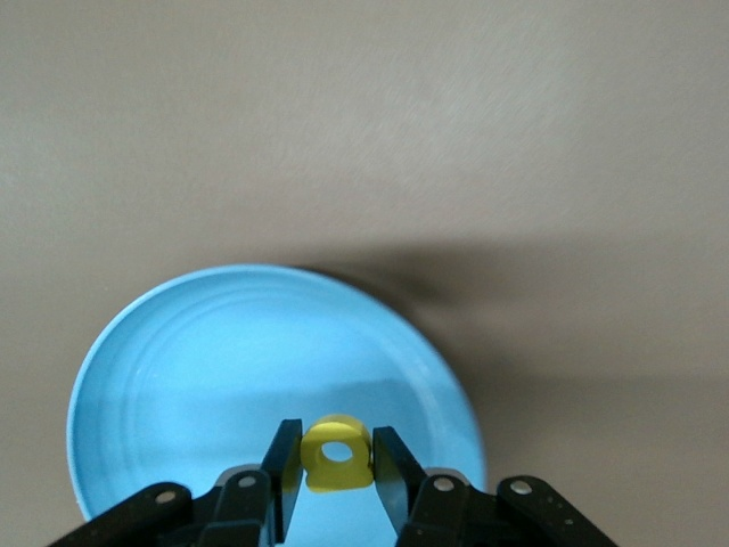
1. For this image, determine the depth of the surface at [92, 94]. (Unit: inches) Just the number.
8.0
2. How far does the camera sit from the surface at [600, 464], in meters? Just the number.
0.207
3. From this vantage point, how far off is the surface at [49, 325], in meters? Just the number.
0.229
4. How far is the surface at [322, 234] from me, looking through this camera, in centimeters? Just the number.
20.3
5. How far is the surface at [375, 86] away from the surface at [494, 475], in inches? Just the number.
7.5
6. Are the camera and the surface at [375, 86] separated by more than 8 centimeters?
yes
